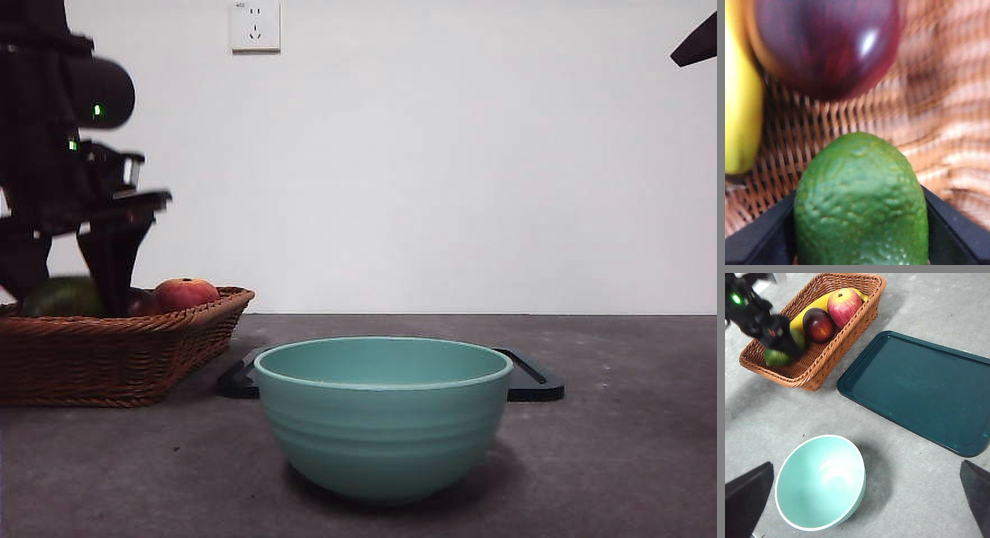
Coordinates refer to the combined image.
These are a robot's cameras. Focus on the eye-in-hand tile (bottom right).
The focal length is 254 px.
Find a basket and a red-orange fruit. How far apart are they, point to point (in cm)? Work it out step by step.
Basket: pixel (829, 355), depth ≈ 43.6 cm
Red-orange fruit: pixel (844, 306), depth ≈ 48.1 cm
Gap across the image ≈ 10.3 cm
Depth gap = 48.1 - 43.6 = 4.5 cm
Distance = √(gap across the image² + depth gap²) = √(10.3² + 4.5²) = 11.2 cm
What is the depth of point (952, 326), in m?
0.47
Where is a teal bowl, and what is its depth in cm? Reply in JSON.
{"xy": [821, 482], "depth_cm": 37.3}
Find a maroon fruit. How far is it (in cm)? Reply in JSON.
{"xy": [818, 324], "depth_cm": 49.1}
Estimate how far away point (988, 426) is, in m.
0.34
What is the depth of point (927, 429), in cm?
36.9
